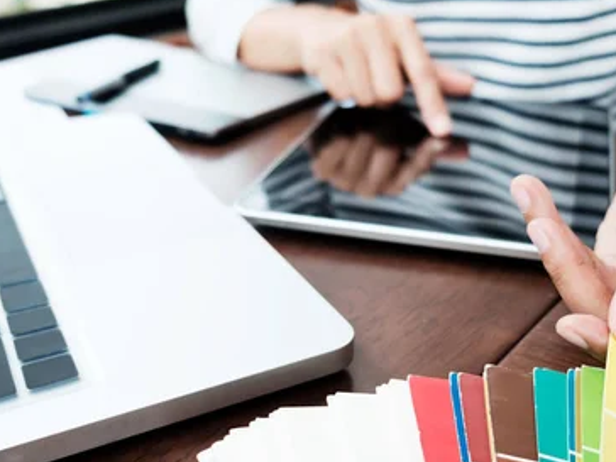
From the look of it, the laptop key at 5,246 is 52 cm from the camera.
Of the tablet at 440,176 and the spot at pixel 520,313, the more distant from the viewpoint is the tablet at 440,176.
The depth gap between the spot at pixel 562,263 and the farther black pen at 119,83 is 31 cm.
Straight-line distance, the black pen at 119,83 to the laptop key at 5,246: 30 cm.
The photo places the spot at pixel 24,0 at a depth of 112 cm.
The spot at pixel 533,88 sits 88 cm from the camera.
A string stretched from the spot at pixel 562,263 to the tablet at 440,176 would measure 17 cm.
